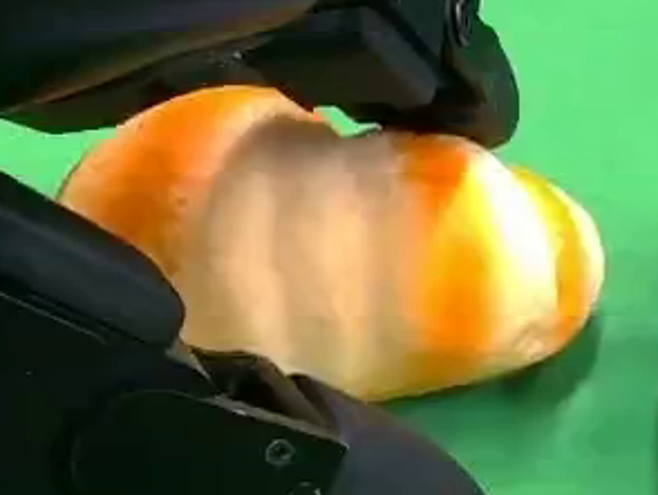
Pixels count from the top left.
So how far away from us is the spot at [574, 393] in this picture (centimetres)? Approx. 16.8cm
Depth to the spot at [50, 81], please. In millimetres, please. Approx. 69mm
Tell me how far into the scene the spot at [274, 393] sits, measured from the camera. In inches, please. Approx. 4.0in
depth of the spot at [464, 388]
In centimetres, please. Approx. 16.8cm
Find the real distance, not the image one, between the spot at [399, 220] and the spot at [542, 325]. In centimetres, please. Approx. 3.2cm
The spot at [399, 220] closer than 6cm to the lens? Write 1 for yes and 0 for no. 0
